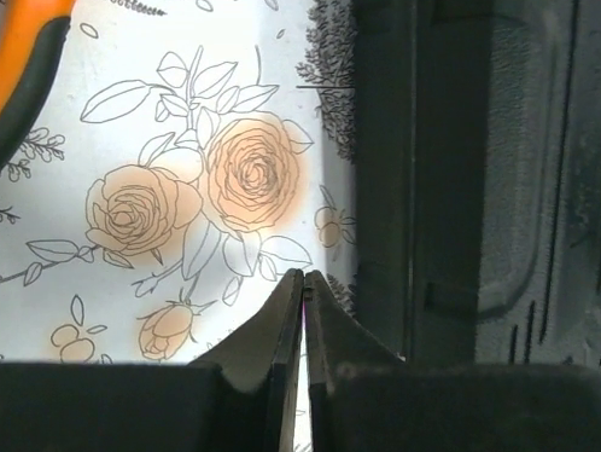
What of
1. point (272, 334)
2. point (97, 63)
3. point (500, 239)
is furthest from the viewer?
point (500, 239)

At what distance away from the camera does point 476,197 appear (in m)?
0.14

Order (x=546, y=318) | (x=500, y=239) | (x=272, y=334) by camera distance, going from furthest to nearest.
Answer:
(x=546, y=318) > (x=500, y=239) > (x=272, y=334)

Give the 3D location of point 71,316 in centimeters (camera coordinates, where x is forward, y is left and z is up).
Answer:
(12.8, 6.2, -2.4)

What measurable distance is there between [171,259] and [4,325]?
46 mm

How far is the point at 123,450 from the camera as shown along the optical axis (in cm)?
3.1

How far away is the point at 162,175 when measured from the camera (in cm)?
13.8

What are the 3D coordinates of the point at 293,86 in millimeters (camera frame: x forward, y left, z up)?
(162, 2, 48)

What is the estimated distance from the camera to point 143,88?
0.425ft

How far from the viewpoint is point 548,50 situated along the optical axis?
13.6 centimetres

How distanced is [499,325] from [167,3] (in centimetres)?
14.2

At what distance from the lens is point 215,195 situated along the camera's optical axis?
0.492 feet

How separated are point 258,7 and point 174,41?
32 millimetres

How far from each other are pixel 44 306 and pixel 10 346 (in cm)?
1.2

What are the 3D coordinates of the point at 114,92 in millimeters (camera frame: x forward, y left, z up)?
(125, 49, 35)

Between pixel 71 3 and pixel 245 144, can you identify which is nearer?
pixel 71 3

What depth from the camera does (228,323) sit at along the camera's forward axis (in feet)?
0.53

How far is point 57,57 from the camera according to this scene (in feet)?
0.34

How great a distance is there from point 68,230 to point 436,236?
0.11 m

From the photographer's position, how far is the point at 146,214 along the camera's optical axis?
137 millimetres

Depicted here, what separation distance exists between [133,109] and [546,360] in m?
0.17

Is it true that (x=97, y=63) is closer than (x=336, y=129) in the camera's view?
Yes

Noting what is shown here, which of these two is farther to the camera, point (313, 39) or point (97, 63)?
point (313, 39)
